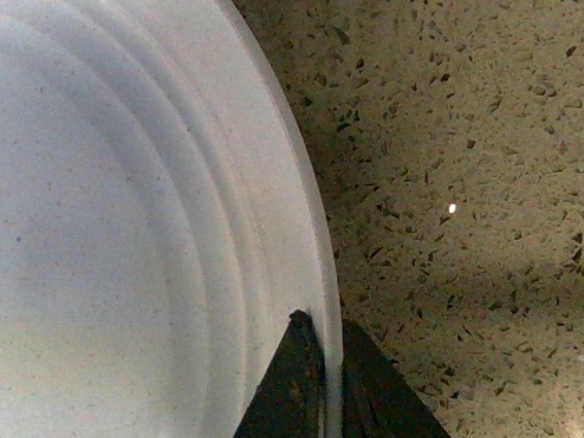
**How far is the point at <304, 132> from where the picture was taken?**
approx. 11.7cm

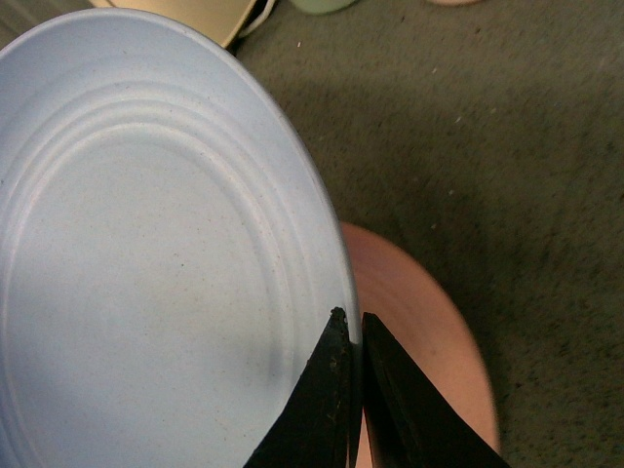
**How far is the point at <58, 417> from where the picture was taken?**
approx. 16.3cm

